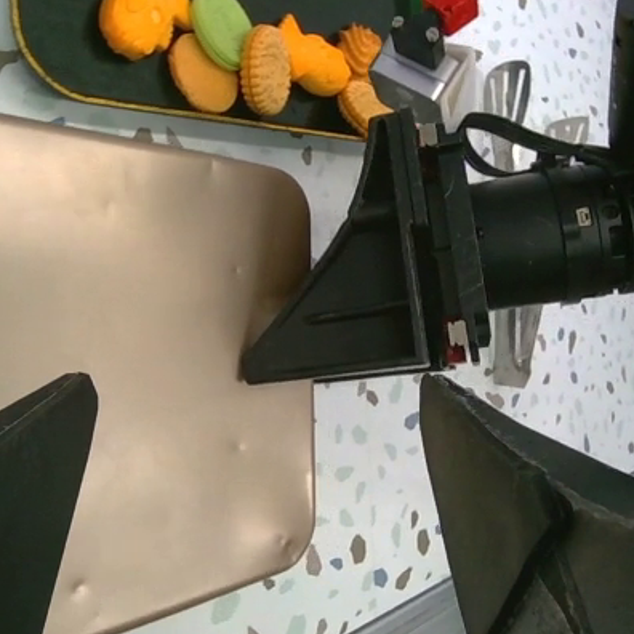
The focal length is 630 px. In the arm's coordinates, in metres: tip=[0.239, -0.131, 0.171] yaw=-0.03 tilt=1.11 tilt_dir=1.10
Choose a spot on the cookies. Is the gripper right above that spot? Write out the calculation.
Cookies: at (247, 45)
Where the gripper would land: (21, 367)
Offset right in the picture ≈ 0.099 m
Offset up in the picture ≈ 0.168 m
Picture right, in the arm's axes = (cos(yaw), sin(yaw)) = (cos(-0.03), sin(-0.03)) = (1.000, -0.030)
Picture up, in the arm's axes = (-sin(yaw), cos(yaw)) = (0.030, 1.000)
Move = offset right × picture right + offset up × picture up = 0.099 × (1.000, -0.030) + 0.168 × (0.030, 1.000) = (0.104, 0.165) m
Target = tip + move = (0.239, -0.131) + (0.104, 0.165) = (0.343, 0.034) m
Length of the move = √(0.104² + 0.165²) = 0.195 m
Lined up (within 0.02 m)? 0.195 ≥ 0.02, so no
